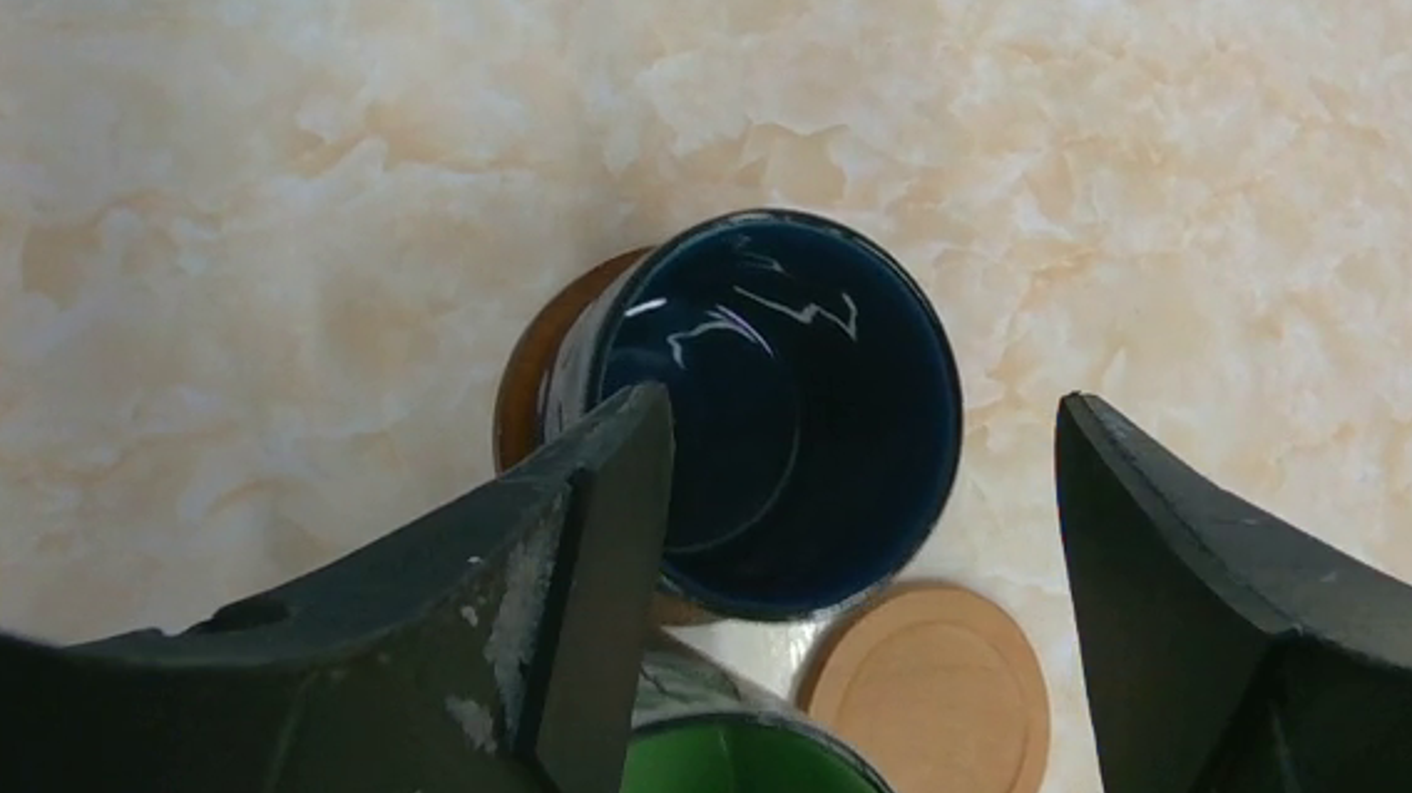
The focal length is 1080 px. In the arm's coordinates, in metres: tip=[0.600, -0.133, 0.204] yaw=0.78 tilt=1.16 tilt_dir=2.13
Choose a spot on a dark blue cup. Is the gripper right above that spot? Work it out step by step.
Dark blue cup: at (769, 314)
Where the gripper would land: (581, 484)
Offset right in the image: about 0.042 m
Offset up in the image: about 0.045 m
Image right, in the arm's axes = (cos(yaw), sin(yaw)) = (cos(0.78), sin(0.78)) = (0.711, 0.703)
Image up, in the arm's axes = (-sin(yaw), cos(yaw)) = (-0.703, 0.711)
Move = offset right * image right + offset up * image up = 0.042 * (0.711, 0.703) + 0.045 * (-0.703, 0.711) = (-0.002, 0.062) m
Goal = tip + move = (0.600, -0.133) + (-0.002, 0.062) = (0.598, -0.071) m
Length of the move = sqrt((-0.002)^2 + 0.062^2) = 0.062 m
Lined up (within 0.02 m)? 0.062 >= 0.02, so no
